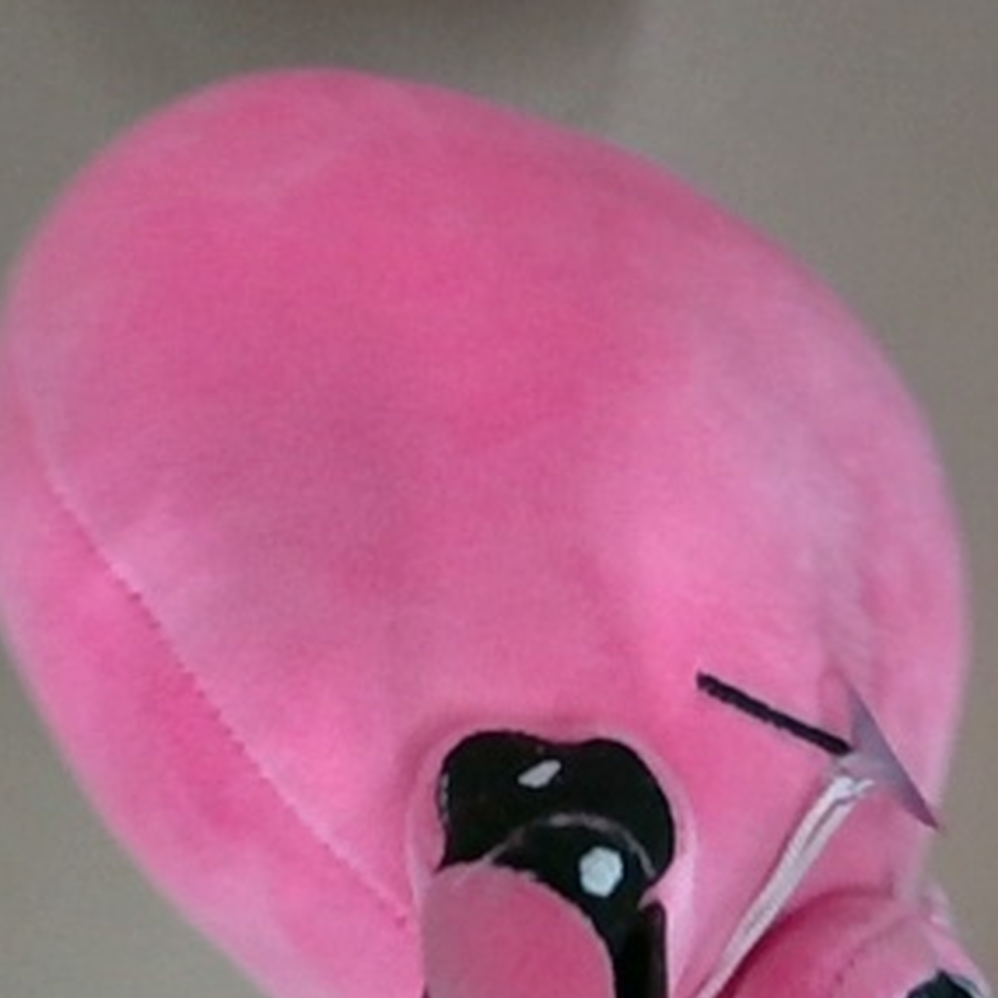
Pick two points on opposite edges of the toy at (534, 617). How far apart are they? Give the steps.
Real size ≈ 13.9 cm
Edges: (124, 841), (914, 411)
Size in the image = sqrt((914 - 124)^2 + (841 - 411)^2) = 899 px
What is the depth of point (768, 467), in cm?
19.9
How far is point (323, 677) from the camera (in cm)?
17.9
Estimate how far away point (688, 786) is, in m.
0.166
